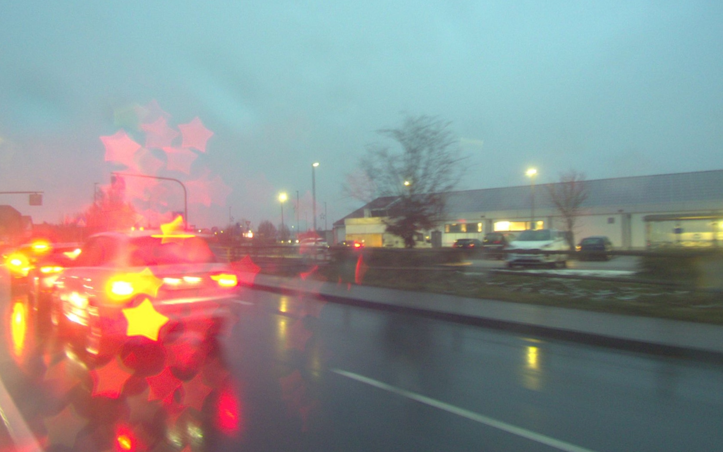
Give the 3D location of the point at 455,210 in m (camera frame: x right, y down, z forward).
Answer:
(4.23, -0.70, 20.34)

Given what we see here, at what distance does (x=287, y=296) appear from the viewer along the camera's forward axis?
41.9ft

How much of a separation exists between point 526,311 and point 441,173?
40.9ft

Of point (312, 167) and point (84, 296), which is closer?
point (84, 296)

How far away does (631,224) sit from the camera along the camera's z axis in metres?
40.4

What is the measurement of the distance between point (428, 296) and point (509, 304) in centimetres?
205

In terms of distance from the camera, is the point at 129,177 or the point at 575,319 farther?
the point at 129,177

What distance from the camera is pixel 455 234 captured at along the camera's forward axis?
1942 inches

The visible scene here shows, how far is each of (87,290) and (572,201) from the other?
3204cm

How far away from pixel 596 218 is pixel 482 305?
37.5m

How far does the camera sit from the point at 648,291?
13279 mm

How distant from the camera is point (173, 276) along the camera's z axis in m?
5.38

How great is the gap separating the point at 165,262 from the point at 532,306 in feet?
24.2

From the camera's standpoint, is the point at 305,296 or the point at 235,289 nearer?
the point at 235,289

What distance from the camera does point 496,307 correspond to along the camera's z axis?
9.79 meters

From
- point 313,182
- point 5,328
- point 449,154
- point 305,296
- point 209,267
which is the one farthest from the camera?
point 313,182

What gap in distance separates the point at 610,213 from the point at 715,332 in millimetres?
38157

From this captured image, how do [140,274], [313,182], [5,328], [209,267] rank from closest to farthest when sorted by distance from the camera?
[140,274]
[209,267]
[5,328]
[313,182]

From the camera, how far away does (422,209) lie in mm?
21226

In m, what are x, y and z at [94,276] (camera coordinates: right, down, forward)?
(-3.48, 0.63, 5.49)

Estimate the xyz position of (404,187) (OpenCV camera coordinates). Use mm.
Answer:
(1980, -1730, 20677)

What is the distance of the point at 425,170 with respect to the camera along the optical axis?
851 inches

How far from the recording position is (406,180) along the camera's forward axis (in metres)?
20.5
